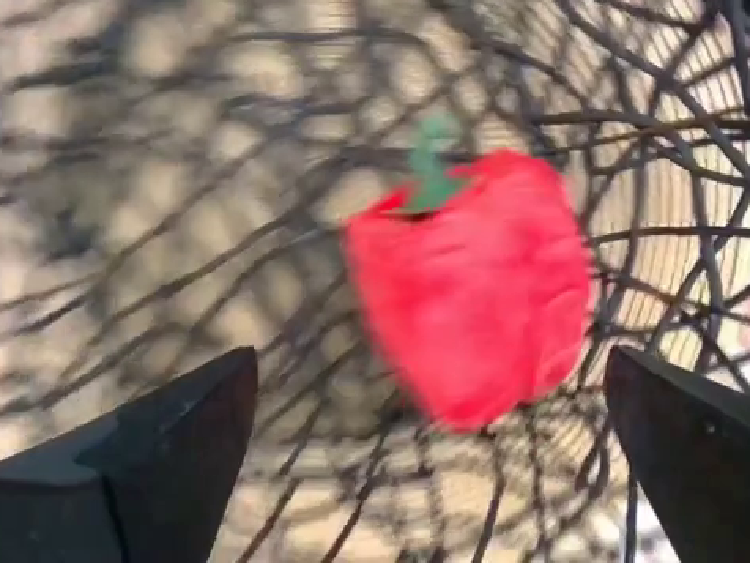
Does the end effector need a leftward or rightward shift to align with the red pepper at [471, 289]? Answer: Should be right.
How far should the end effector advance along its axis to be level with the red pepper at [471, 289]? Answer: 50 millimetres from the fingertips.
